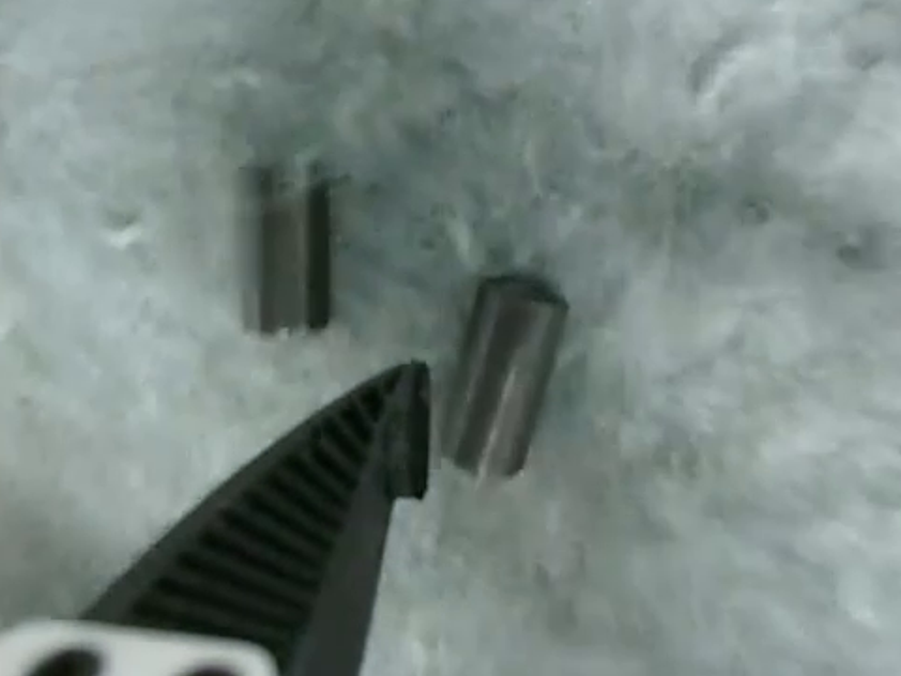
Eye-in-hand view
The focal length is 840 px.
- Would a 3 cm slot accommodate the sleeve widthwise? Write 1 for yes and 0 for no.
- 1
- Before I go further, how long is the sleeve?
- 4.0 cm.
